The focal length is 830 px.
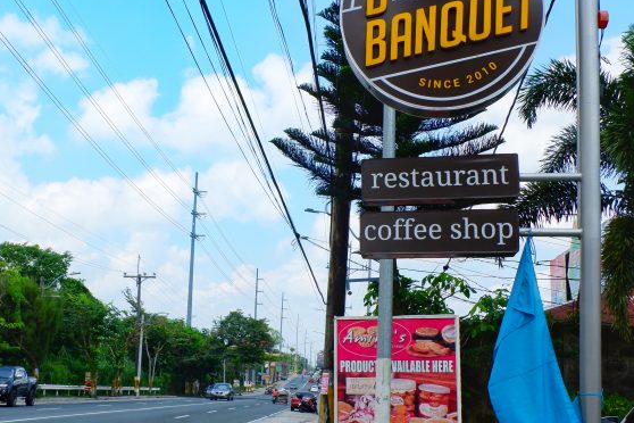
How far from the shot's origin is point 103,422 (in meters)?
24.2

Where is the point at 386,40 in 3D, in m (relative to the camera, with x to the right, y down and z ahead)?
(0.46, -1.16, 5.78)

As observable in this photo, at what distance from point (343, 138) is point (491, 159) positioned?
37.6 feet

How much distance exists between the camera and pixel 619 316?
13.1 metres

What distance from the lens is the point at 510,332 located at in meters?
5.02

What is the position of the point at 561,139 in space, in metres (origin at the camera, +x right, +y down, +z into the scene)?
(4.83, -1.42, 17.18)

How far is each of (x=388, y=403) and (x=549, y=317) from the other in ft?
19.1

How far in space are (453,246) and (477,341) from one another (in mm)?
7353

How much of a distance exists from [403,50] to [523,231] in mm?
1480

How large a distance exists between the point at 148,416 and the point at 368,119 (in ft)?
56.8

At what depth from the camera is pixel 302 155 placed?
56.7 ft

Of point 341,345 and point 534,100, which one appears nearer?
point 341,345

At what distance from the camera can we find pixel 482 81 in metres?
5.51

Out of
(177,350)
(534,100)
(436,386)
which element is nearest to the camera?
(436,386)

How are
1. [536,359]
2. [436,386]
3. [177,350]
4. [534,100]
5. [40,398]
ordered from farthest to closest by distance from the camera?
[177,350]
[40,398]
[534,100]
[436,386]
[536,359]

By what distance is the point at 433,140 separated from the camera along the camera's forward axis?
17.5 m

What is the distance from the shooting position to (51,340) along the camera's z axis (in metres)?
53.7

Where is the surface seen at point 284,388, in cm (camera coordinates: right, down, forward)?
(-307, 1659, 7749)

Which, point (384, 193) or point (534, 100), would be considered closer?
point (384, 193)

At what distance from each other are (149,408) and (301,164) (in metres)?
22.7

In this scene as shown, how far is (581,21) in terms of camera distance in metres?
5.11

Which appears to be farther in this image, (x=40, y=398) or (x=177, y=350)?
(x=177, y=350)

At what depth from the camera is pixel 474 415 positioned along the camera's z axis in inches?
481
